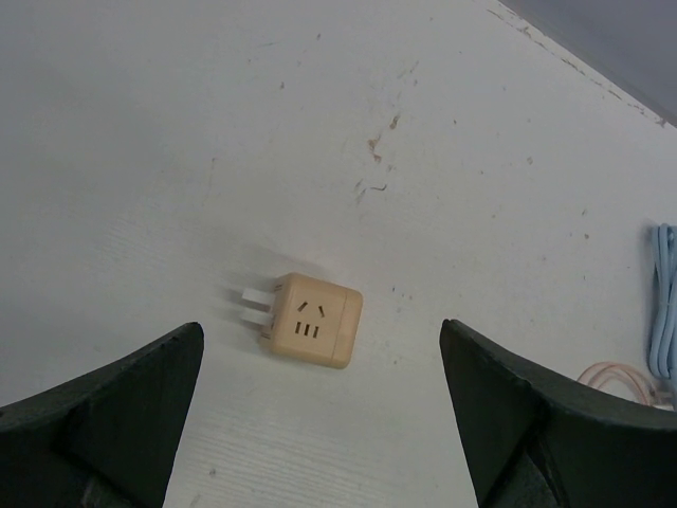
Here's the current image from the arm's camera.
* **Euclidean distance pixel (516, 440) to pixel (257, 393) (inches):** 10.1
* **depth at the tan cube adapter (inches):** 10.9
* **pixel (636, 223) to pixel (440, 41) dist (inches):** 12.4
